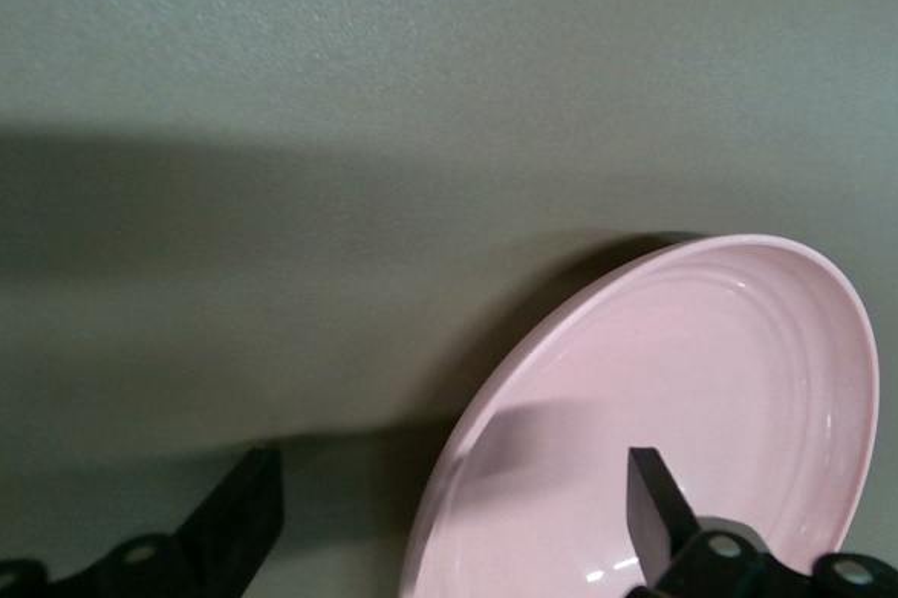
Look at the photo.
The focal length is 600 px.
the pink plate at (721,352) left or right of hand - right
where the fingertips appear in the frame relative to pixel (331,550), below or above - above
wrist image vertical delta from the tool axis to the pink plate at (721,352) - 0.016 m up
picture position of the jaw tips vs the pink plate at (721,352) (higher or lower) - lower
